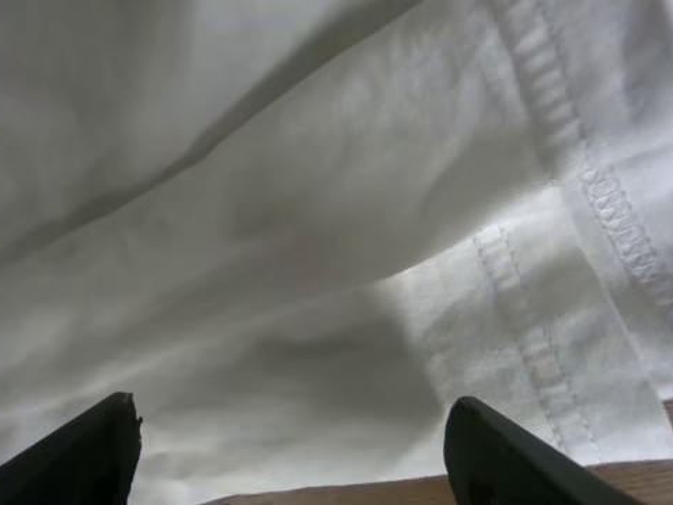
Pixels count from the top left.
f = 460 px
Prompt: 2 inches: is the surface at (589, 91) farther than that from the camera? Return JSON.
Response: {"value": true}

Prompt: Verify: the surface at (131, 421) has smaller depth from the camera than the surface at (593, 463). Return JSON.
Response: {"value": true}

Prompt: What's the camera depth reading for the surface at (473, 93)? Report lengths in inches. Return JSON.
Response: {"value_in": 4.2}

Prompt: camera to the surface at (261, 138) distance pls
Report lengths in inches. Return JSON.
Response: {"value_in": 4.7}

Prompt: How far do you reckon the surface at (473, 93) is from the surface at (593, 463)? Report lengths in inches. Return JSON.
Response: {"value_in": 3.9}

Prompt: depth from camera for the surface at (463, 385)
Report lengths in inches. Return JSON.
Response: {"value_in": 5.0}

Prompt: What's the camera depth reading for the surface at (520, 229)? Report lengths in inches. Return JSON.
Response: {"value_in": 4.4}

